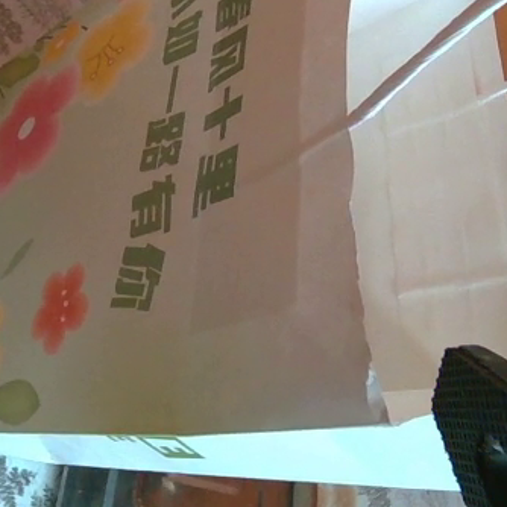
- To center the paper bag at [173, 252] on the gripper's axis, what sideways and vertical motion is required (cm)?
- Left: 0.3 cm / down: 2.3 cm
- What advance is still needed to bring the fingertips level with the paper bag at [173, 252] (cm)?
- 6.9 cm
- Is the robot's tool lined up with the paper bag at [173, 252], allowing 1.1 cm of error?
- Nope
